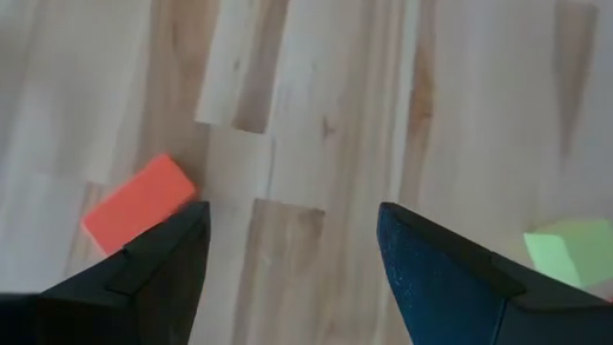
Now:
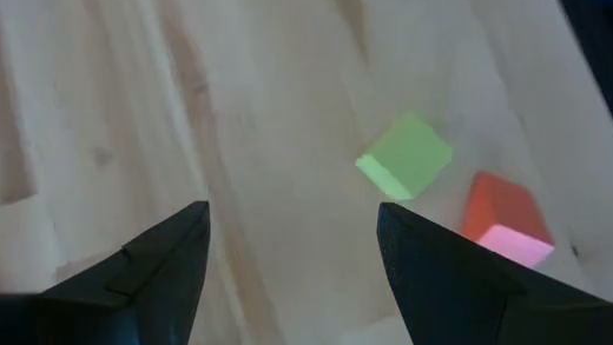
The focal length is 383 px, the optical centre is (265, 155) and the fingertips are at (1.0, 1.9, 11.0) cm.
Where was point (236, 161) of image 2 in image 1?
[429, 186]
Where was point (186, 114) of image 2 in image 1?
[406, 130]
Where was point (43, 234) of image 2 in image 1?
[257, 167]
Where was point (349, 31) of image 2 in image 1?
[559, 119]
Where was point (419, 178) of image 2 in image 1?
[592, 273]
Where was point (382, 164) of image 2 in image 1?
[566, 245]
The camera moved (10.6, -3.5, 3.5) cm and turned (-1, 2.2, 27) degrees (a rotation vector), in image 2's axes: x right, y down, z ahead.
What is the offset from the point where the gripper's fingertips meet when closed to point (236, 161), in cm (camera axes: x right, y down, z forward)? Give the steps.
In image 1: (429, 186)
Lens distortion: small
Without the rotation = (429, 186) rotated by (1, -2.2, -27) degrees = (407, 106)
Parallax in x = 407 - 236 = 171 px
Pixels from centre = 407 - 265 = 142 px
Depth = (focal length · move right - pixels from centre · move ahead) / parallax = (383 · 10.6 - 142 · 3.5) / 171 = (4059.8 - 497) / 171 = 3562.8 / 171 = 20.8 cm
Right of the camera = (x - centre x) · depth / focal length = (236 - 265) · 20.8 / 383 = -1.6 cm
Down from the camera = (y - centre y) · depth / focal length = (161 - 155) · 20.8 / 383 = 0.3 cm
From the fingertips = (right, down, depth) - fingertips = (-1.6, 0.3, 20.8) - (1.0, 1.9, 11.0) = (-2.6, -1.6, 9.8) cm
Is that point where the fingertips would close? no
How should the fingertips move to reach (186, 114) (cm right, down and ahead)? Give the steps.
In image 1: (406, 130)
Lens distortion: small
Without the rotation = (406, 130) rotated by (1, -2.2, -27) degrees = (363, 66)
Parallax in x = 363 - 186 = 177 px
Pixels from centre = 363 - 265 = 98 px
Depth = (focal length · move right - pixels from centre · move ahead) / parallax = (383 · 10.6 - 98 · 3.5) / 177 = (4059.8 - 343) / 177 = 3716.8 / 177 = 21.0 cm
Right of the camera = (x - centre x) · depth / focal length = (186 - 265) · 21.0 / 383 = -4.3 cm
Down from the camera = (y - centre y) · depth / focal length = (114 - 155) · 21.0 / 383 = -2.2 cm
From the fingertips = (right, down, depth) - fingertips = (-4.3, -2.2, 21.0) - (1.0, 1.9, 11.0) = (-5.3, -4.1, 10.0) cm
Is that point where the fingertips would close? no
